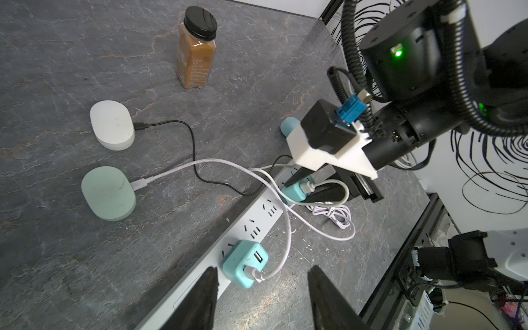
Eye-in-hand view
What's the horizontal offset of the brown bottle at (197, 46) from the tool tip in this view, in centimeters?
left: 9.1

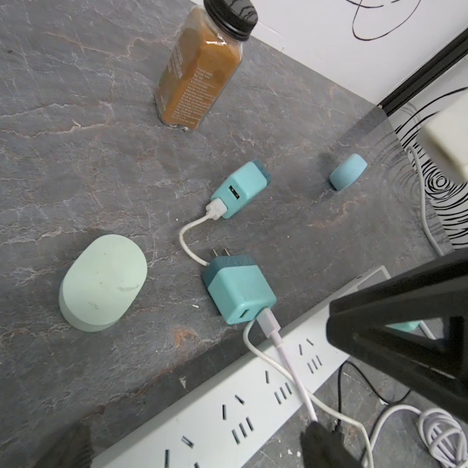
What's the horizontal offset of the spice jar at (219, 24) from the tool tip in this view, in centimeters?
right: 1.9

